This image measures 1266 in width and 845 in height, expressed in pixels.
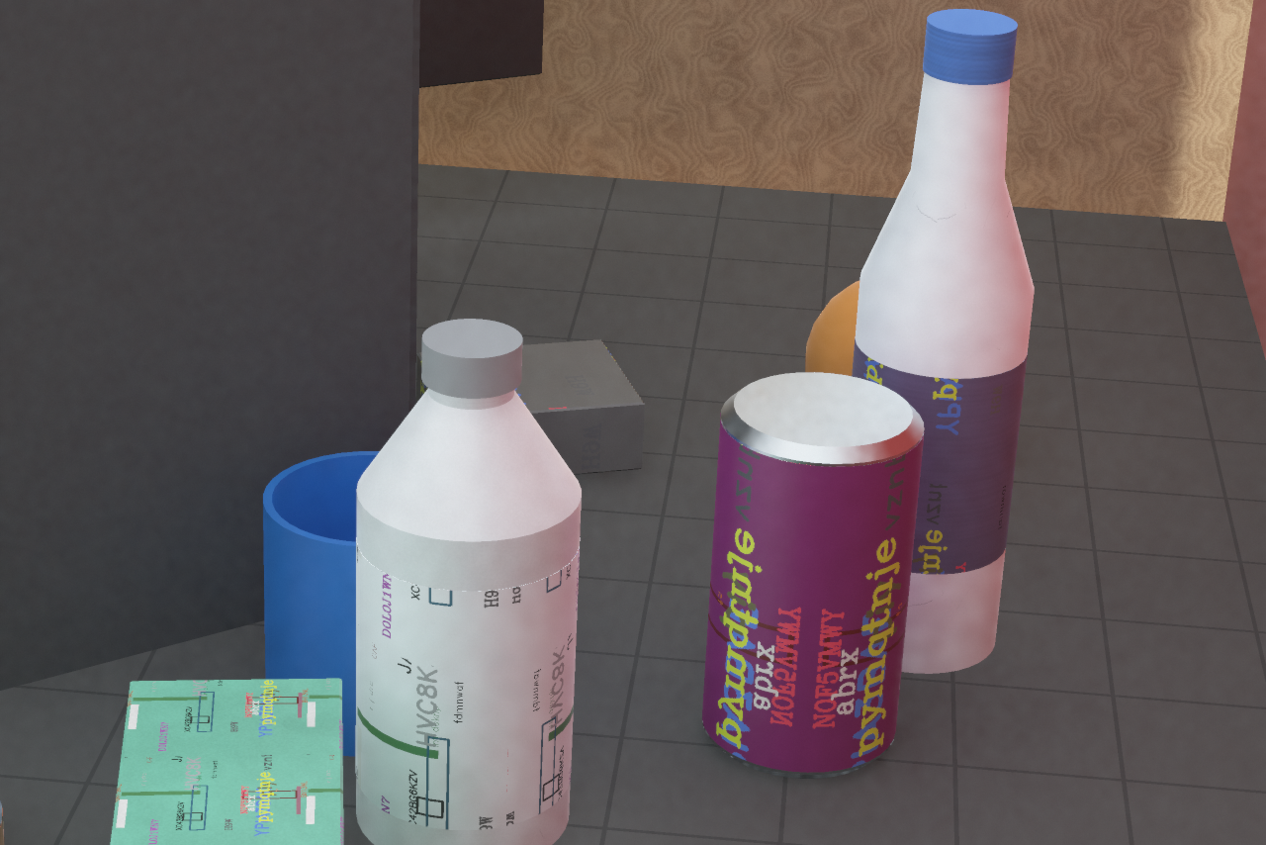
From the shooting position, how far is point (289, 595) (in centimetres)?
91.4

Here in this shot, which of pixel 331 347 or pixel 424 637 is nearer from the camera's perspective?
pixel 424 637

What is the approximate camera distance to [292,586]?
0.912 metres

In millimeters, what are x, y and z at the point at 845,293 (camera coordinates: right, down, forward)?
(87, -53, 1143)

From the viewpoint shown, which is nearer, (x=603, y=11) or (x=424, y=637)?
(x=424, y=637)

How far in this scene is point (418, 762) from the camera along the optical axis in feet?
2.811

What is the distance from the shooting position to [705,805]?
0.911m

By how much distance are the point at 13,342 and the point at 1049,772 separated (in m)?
0.372

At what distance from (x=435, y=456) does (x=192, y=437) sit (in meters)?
0.165

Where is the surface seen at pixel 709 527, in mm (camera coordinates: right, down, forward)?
(30, 41, 1093)

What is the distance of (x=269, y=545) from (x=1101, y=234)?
62.1 centimetres

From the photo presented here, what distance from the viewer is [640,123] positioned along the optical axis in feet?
4.868

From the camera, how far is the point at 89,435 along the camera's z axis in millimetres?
940

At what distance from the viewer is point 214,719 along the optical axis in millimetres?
810

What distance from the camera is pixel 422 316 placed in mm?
1274

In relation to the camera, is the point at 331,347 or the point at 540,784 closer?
the point at 540,784

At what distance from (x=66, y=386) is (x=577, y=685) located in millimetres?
204
